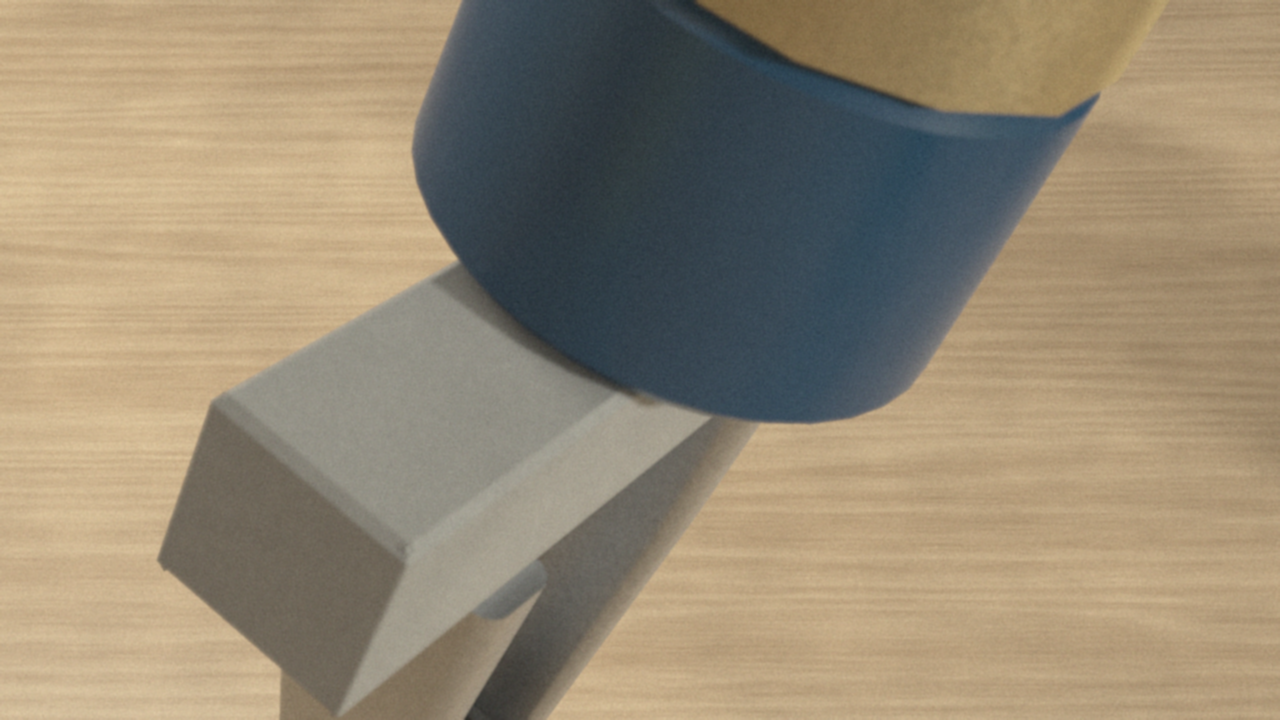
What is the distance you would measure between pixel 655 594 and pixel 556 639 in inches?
6.93

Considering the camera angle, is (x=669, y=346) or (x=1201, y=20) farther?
(x=1201, y=20)

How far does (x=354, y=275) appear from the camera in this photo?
1.837ft

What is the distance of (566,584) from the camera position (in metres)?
0.30

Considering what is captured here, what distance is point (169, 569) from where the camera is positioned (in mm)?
203

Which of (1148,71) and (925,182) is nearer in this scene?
(925,182)

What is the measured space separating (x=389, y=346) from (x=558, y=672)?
110 millimetres

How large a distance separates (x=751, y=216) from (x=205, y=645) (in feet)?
1.00

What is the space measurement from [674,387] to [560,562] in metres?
0.10

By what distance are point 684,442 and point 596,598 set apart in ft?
0.10

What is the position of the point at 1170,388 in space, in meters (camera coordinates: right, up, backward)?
(0.140, -0.008, -0.521)

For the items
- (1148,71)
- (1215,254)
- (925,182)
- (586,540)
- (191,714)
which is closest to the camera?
(925,182)

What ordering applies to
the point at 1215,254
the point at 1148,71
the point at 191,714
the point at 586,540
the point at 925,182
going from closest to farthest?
the point at 925,182
the point at 586,540
the point at 191,714
the point at 1215,254
the point at 1148,71

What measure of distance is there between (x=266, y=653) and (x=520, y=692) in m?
0.11

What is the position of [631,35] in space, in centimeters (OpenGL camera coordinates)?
(-0.1, 3.1, -18.9)

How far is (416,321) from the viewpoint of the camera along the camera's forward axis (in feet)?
0.68

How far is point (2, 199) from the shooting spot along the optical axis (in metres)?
0.59

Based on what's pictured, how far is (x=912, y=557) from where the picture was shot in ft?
1.58

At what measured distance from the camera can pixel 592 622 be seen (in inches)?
11.71

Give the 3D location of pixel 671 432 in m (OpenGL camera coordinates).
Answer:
(0.004, -0.009, -0.242)

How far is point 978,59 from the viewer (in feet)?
0.60

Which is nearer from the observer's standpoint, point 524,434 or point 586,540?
point 524,434

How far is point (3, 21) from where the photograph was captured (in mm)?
654
